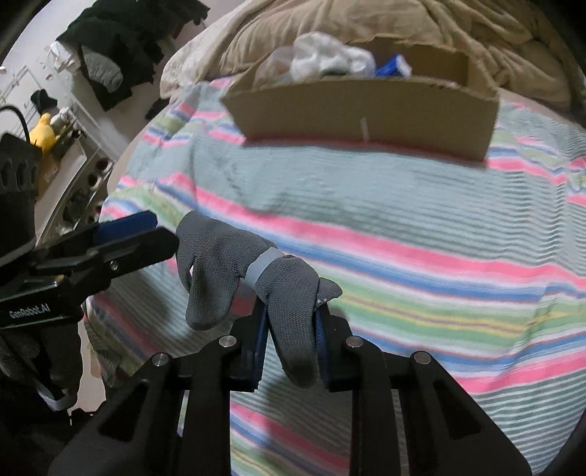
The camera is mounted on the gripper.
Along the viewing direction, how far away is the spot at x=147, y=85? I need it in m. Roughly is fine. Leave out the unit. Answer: 1.16
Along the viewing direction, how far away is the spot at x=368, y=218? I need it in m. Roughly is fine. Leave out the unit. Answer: 0.15
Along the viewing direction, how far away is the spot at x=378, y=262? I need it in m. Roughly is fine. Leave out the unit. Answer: 0.15
